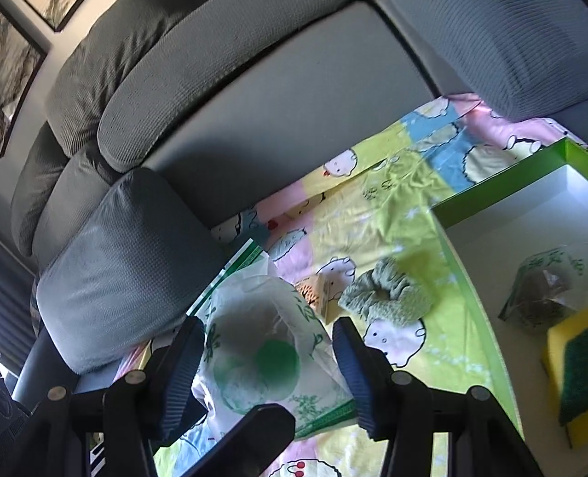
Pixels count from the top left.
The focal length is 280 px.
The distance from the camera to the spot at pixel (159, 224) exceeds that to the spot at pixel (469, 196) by 28 cm.
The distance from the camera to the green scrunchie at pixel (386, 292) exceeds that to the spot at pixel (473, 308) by 10 cm.
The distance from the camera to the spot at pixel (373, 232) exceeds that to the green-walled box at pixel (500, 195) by 16 cm.
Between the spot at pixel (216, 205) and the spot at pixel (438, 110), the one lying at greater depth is the spot at pixel (216, 205).
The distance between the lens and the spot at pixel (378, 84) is 49 cm.
